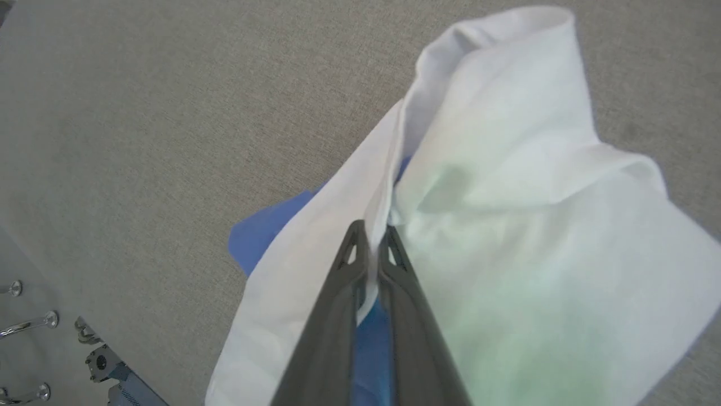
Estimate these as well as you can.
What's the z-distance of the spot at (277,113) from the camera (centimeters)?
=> Around 18.1 cm
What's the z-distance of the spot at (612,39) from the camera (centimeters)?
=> Around 15.1 cm
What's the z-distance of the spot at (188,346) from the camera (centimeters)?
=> Around 18.6 cm
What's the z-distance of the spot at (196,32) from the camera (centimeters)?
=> Around 20.8 cm
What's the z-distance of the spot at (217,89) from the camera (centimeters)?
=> Around 19.4 cm
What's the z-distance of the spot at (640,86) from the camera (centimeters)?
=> Around 14.4 cm
